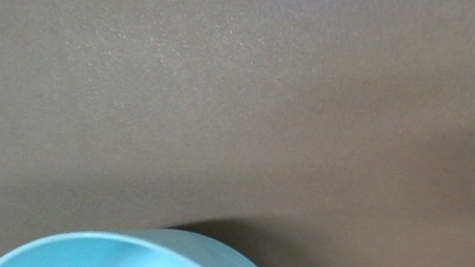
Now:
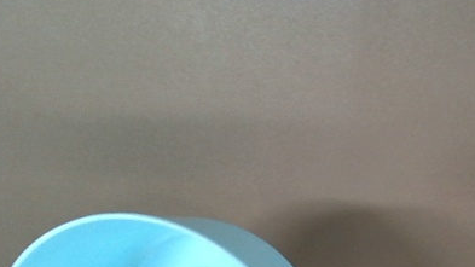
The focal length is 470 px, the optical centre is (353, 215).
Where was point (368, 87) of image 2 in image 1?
[65, 39]
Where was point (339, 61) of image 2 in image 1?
[23, 10]
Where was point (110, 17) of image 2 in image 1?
out of view
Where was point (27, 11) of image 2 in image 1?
out of view
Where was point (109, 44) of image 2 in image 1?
out of view
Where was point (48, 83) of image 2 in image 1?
out of view
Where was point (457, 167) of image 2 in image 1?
[193, 122]
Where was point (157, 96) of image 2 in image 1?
out of view
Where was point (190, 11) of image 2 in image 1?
out of view
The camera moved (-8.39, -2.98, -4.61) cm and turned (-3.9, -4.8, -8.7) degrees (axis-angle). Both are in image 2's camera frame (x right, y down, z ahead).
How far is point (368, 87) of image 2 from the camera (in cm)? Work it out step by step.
Same point in image 1: (65, 39)
Lens distortion: small
With the camera's turn undone = (65, 39) rotated by (3.9, 4.8, 8.7) degrees = (140, -28)
Parallax in x = 140 - 368 = -228 px
Pixels from centre = 140 - 353 = -213 px
Depth = (focal length * move right - pixels from centre * move ahead) / parallax = (470 * (-8.39) - (-213) * (-4.61)) / (-228) = (-3943.3 - 981.93) / (-228) = -4925.23 / (-228) = 21.6 cm
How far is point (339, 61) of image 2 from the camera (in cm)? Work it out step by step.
Same point in image 1: (23, 10)
Lens distortion: too large to triangulate
Estimated depth ≈ 21.4 cm
